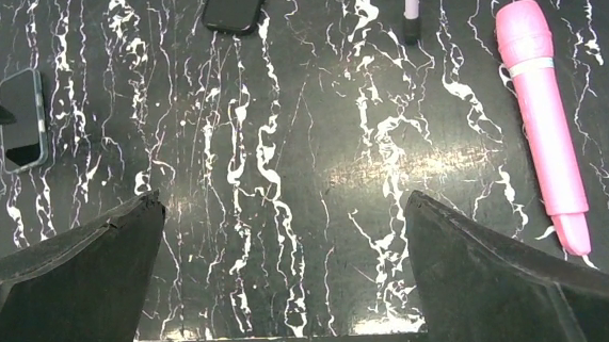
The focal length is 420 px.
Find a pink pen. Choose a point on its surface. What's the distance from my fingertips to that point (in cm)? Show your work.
Where the fingertips would meet: pixel (282, 200), depth ≈ 14.9 cm
Pink pen: pixel (524, 34), depth ≈ 38.2 cm
Forward = object depth - fingertip depth = 38.2 - 14.9 = 23.3 cm
Right of the fingertips ≈ 22.1 cm
Down from the fingertips ≈ -12.1 cm
Total distance = √(forward² + right² + down²) = √(23.3² + 22.1² + (-12.1)²) = 34.3 cm
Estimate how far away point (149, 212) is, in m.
0.135
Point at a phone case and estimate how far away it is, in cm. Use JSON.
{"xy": [41, 161], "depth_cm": 58.7}
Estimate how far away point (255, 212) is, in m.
0.475
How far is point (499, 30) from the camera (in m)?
0.401
